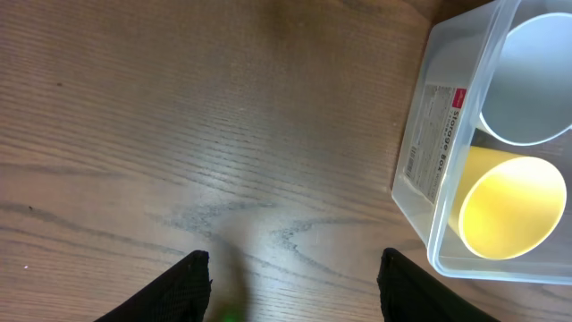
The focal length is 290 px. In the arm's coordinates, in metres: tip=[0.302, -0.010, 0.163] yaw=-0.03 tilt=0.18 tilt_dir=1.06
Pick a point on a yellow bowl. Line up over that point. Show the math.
Yellow bowl: at (509, 204)
Going straight down, the gripper lands at: (270, 141)
Offset right in the picture ≈ 0.183 m
Offset up in the picture ≈ -0.036 m
Picture right, in the arm's axes = (cos(yaw), sin(yaw)) = (cos(-0.03), sin(-0.03)) = (1.000, -0.030)
Picture up, in the arm's axes = (-sin(yaw), cos(yaw)) = (0.030, 1.000)
Move = offset right * picture right + offset up * picture up = 0.183 * (1.000, -0.030) + (-0.036) * (0.030, 1.000) = (0.182, -0.041) m
Target = tip + move = (0.302, -0.010) + (0.182, -0.041) = (0.484, -0.051) m
Distance to move = sqrt(0.182^2 + (-0.041)^2) = 0.187 m
Lined up before the move (within 0.02 m)? 0.187 >= 0.02, so no
